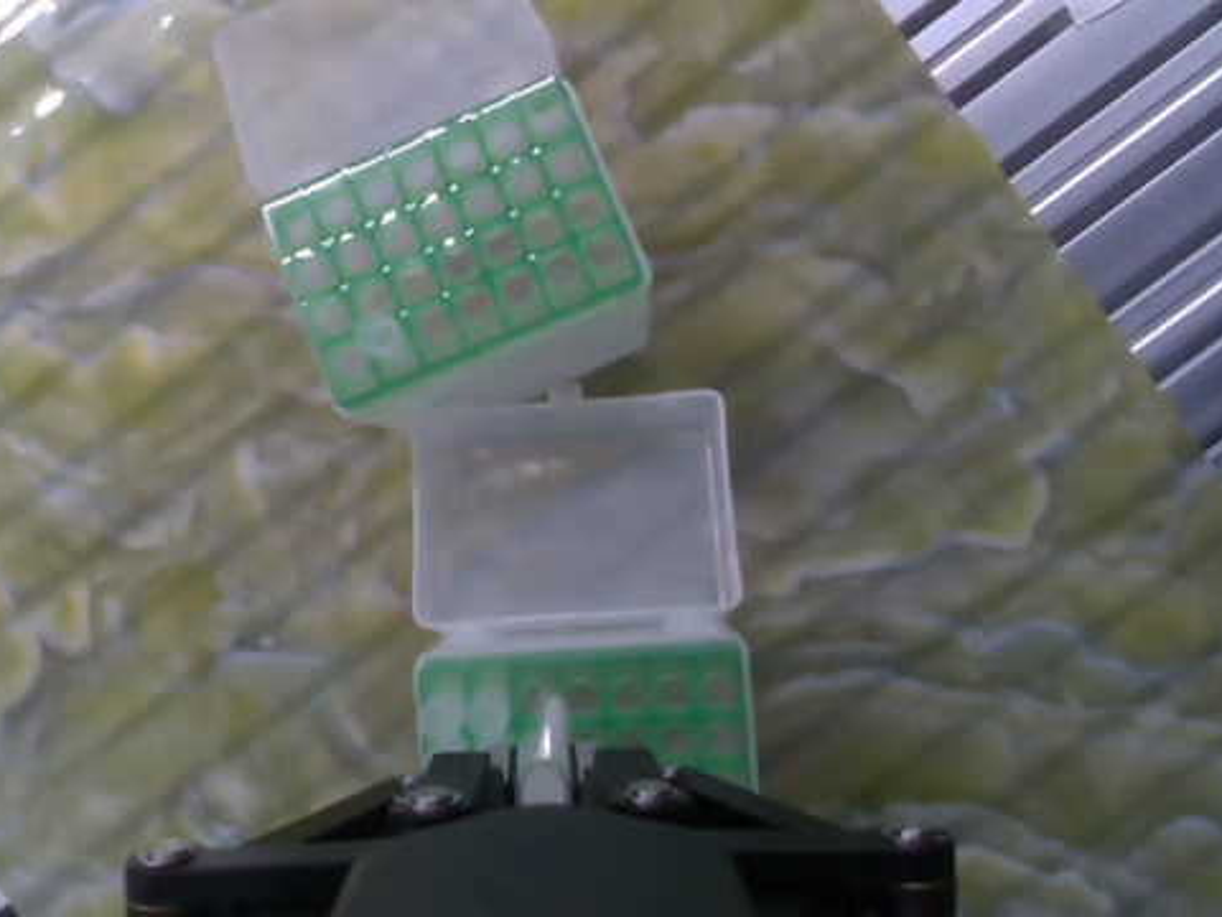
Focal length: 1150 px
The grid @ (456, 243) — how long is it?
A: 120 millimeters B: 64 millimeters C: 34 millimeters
A

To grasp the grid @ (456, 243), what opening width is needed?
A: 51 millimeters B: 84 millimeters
B

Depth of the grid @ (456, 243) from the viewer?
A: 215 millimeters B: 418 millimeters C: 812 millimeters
B

